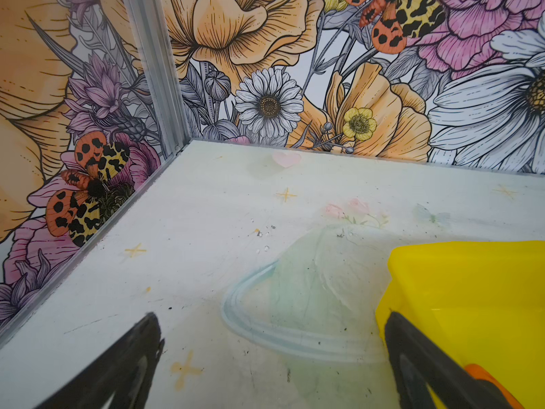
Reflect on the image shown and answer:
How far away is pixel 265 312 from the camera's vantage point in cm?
21.3

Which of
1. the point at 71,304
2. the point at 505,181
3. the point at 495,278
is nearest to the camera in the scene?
the point at 495,278

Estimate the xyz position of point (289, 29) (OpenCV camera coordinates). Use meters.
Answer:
(0.026, -0.254, 0.349)

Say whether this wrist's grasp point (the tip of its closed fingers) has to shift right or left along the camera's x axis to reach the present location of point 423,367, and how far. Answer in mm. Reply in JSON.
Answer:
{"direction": "right", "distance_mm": 48}

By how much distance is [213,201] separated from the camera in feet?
1.068

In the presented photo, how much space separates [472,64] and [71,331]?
56.4 centimetres

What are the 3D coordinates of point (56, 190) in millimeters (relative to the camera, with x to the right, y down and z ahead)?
(-260, -16, 278)

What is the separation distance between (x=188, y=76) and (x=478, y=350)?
0.520 m

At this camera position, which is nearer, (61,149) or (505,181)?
(61,149)

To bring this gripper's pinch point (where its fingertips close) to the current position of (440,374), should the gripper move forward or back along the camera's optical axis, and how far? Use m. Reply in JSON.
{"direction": "back", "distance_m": 0.028}

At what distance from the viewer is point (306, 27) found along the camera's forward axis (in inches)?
13.50

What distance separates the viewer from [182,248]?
266mm

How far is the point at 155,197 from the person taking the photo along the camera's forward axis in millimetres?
329

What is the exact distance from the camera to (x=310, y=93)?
0.398 metres

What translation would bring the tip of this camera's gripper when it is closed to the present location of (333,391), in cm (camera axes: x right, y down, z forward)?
(4.5, 7.9, 7.6)

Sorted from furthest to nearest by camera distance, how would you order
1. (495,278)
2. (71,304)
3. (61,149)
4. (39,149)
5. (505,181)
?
(505,181), (61,149), (39,149), (71,304), (495,278)

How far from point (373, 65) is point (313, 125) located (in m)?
0.130

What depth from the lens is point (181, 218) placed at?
0.987 ft

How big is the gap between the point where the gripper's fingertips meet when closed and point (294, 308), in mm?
128

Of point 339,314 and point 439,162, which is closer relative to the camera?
point 339,314

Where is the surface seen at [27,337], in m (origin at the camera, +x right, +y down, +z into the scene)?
(-0.204, 0.104, 0.196)

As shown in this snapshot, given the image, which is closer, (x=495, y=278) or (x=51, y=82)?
(x=495, y=278)

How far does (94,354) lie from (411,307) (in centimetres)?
23.8

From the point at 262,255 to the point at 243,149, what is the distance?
226 mm

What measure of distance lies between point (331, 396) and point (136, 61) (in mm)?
478

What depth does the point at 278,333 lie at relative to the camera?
0.200m

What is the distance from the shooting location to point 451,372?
65 millimetres
